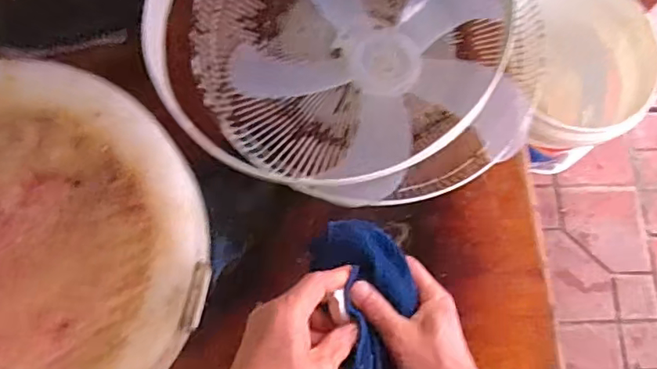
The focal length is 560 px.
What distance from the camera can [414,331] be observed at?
46.2cm

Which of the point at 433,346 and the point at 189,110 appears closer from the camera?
the point at 433,346

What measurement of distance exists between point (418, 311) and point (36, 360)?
379 millimetres

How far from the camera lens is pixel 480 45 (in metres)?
0.734

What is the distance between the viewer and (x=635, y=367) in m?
1.124

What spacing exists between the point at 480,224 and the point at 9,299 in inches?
20.78

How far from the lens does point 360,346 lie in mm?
455

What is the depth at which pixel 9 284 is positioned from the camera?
0.582 metres

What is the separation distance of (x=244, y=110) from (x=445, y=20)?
0.287 metres

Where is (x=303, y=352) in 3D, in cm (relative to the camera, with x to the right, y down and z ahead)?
(-1.8, 12.3, 41.2)

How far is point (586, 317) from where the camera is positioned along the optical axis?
3.752 ft

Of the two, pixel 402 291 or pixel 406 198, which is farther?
pixel 406 198

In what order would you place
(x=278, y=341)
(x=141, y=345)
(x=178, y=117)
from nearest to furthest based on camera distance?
(x=278, y=341) < (x=141, y=345) < (x=178, y=117)

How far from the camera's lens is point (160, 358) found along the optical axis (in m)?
0.569

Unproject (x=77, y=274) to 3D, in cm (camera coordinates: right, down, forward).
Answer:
(-25.7, 9.2, 58.0)

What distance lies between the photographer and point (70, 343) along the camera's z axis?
0.564 meters

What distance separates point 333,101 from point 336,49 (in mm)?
76

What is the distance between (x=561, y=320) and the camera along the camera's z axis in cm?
115.4

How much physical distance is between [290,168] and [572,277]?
77.2 centimetres

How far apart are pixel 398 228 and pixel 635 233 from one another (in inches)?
29.91

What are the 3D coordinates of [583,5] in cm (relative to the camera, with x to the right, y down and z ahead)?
(47.7, -33.5, 102.1)

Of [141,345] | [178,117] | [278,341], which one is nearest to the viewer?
[278,341]

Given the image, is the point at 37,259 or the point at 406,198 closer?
the point at 37,259
